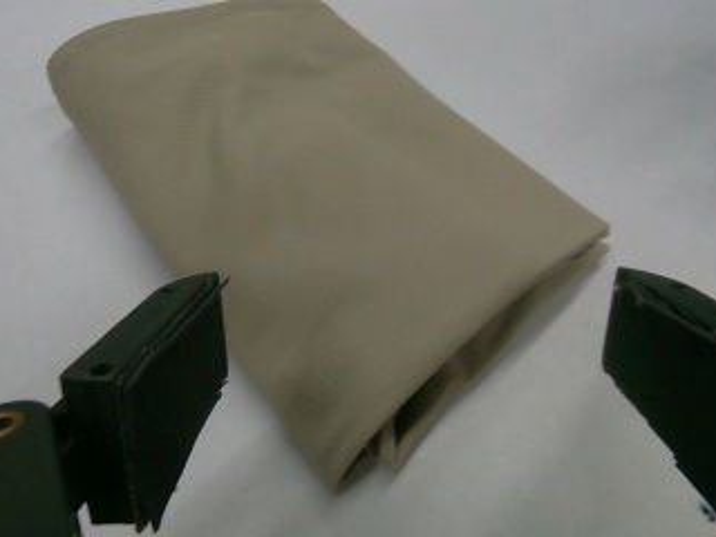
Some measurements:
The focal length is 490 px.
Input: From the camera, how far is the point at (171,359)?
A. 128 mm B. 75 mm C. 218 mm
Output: B.
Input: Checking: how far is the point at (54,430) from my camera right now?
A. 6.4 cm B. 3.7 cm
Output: A.
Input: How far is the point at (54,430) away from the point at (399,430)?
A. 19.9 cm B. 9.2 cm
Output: B.
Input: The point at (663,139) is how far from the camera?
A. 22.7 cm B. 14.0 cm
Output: A.
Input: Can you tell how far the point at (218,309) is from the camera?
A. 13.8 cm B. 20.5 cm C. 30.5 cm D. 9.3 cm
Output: D.
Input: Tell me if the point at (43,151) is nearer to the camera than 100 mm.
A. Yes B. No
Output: B.
